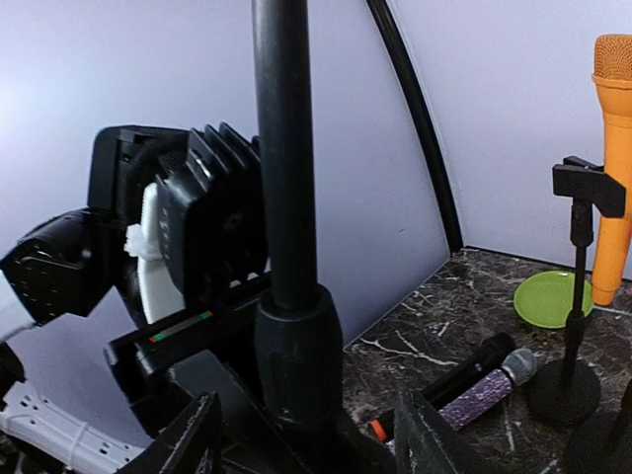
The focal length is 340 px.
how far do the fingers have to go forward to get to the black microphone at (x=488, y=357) 24.0 centimetres from the fingertips.
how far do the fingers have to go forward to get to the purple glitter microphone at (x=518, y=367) 19.8 centimetres from the fingertips.
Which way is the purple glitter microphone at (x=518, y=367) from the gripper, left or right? The answer is right.
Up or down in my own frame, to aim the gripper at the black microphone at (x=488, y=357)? It's down.
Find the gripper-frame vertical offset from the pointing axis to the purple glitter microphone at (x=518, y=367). The gripper should go 22.9 centimetres down.
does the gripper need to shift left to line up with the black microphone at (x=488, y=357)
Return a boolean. False
